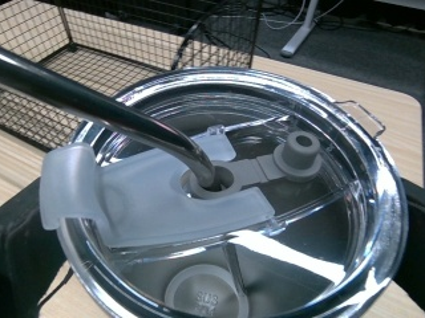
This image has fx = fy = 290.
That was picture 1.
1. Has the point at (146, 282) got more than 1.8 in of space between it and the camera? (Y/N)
Y.
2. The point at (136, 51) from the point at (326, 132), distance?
About 17.9 in.
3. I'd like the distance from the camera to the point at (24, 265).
About 2.3 in.
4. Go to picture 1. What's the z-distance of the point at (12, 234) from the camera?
About 2.1 in.
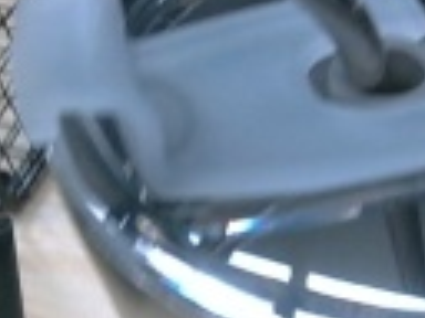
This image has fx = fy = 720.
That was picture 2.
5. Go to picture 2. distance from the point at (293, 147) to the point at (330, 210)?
About 0.3 in.
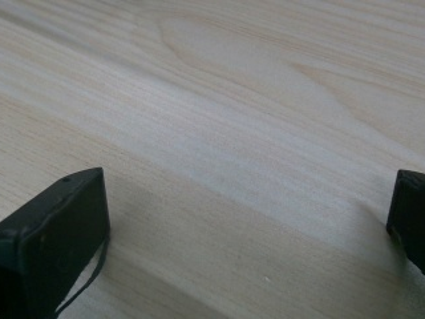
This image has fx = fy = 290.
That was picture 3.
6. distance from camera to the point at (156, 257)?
About 3.7 in.
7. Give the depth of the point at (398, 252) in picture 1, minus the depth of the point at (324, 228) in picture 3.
-1.1 in.
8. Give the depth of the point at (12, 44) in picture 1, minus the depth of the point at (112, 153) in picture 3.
14.6 in.
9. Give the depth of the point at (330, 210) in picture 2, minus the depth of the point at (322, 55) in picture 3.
-2.1 in.
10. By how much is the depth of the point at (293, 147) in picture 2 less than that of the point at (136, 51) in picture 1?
15.7 in.
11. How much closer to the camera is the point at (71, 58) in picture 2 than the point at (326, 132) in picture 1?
1.0 in.
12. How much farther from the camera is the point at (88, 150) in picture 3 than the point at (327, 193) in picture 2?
1.3 in.
